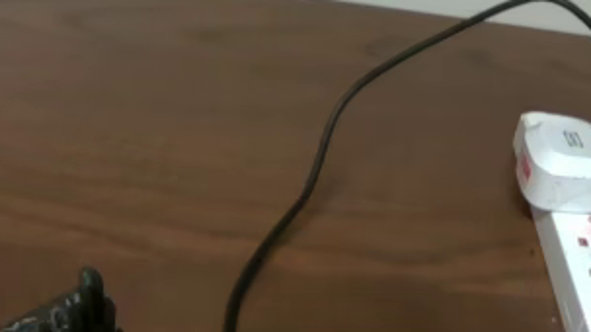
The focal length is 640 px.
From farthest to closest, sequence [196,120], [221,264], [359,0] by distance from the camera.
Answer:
[359,0] > [196,120] > [221,264]

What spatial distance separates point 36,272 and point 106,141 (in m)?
0.111

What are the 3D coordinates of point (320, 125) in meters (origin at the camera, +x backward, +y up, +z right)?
(-0.444, 0.028, 0.019)

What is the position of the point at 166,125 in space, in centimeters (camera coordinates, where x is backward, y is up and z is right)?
(-44.1, 2.7, -8.2)

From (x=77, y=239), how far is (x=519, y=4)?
0.427m

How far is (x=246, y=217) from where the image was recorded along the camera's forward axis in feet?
1.204

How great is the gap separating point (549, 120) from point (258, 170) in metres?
0.178

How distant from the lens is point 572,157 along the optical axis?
0.315 meters

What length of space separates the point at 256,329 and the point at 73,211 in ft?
0.430

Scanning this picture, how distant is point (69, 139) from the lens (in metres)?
0.428

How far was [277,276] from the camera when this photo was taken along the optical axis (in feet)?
1.086

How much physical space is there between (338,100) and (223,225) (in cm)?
15.2

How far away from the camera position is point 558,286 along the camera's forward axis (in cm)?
31.2

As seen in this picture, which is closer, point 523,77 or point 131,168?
point 131,168

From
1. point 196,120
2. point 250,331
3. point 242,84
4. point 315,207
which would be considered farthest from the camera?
point 242,84

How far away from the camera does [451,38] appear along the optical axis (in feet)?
1.845

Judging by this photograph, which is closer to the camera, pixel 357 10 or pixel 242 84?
pixel 242 84

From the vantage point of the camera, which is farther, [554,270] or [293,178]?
[293,178]

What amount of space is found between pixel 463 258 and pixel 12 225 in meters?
0.236

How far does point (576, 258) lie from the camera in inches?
11.92

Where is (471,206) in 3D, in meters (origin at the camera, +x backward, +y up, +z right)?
(-0.375, -0.025, 0.106)

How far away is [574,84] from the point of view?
0.499 meters

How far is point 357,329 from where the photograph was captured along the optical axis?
0.997ft
